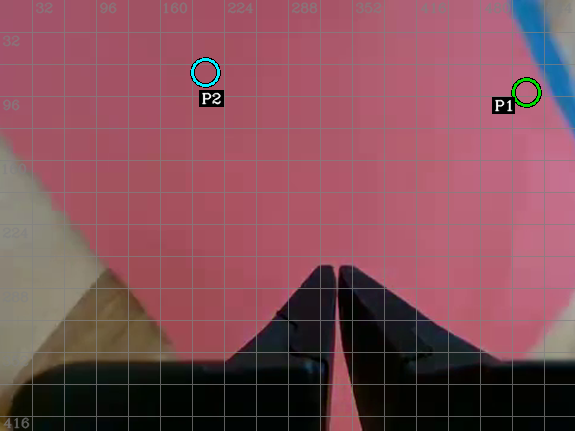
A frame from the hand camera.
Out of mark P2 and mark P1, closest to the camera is mark P2.
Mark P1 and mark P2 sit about 177 millimeters from each other.
